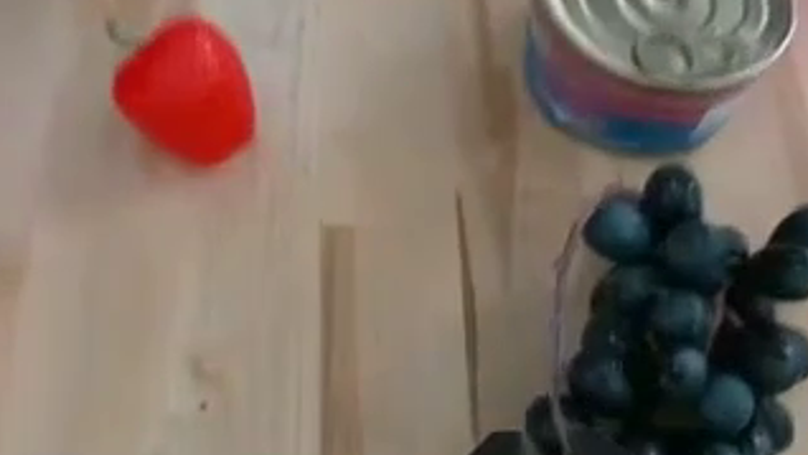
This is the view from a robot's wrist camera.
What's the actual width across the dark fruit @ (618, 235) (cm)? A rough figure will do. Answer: 2 cm
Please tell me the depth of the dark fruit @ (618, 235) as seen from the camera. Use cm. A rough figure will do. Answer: 23 cm
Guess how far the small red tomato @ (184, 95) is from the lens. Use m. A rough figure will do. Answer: 0.25 m
